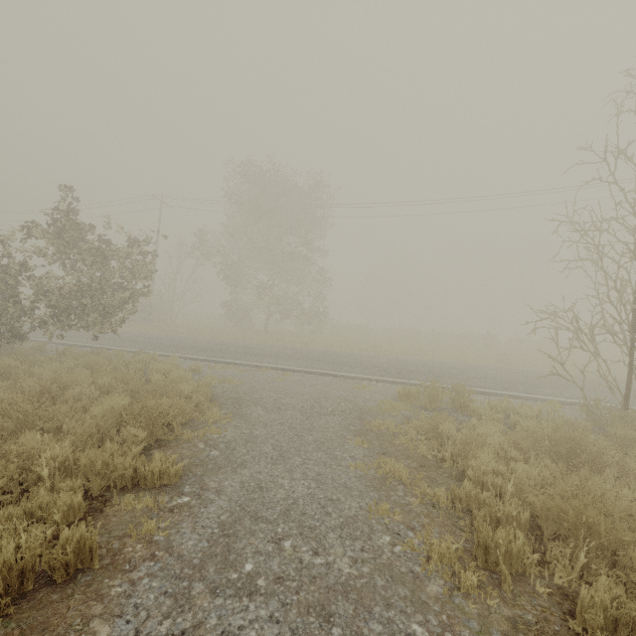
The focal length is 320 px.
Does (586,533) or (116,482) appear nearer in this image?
(586,533)

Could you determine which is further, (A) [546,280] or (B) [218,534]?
(A) [546,280]

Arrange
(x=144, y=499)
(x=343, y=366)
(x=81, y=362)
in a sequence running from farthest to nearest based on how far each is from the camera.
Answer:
(x=343, y=366) > (x=81, y=362) > (x=144, y=499)

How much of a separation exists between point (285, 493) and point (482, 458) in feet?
10.3

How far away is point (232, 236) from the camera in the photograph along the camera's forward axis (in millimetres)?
24453

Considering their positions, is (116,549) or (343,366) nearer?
(116,549)

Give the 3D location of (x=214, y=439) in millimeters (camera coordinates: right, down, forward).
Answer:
(-1933, 2265, 5918)

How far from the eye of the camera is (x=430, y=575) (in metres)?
3.08

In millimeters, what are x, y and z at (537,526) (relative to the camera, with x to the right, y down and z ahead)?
(2737, 2601, 3973)

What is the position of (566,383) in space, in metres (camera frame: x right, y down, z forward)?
(9.45, 2.47, 12.07)

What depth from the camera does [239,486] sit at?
442cm

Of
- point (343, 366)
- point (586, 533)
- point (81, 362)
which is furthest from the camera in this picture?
point (343, 366)

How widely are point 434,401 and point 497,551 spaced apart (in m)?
5.20

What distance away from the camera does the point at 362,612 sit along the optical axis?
8.70ft

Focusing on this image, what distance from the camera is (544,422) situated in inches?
271

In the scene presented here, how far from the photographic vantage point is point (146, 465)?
13.9 ft

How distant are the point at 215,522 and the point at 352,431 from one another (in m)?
3.69

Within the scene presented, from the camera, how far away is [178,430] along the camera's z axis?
601cm

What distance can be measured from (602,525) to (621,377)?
19.4m

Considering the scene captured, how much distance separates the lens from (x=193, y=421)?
676cm

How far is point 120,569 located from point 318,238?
88.4 ft
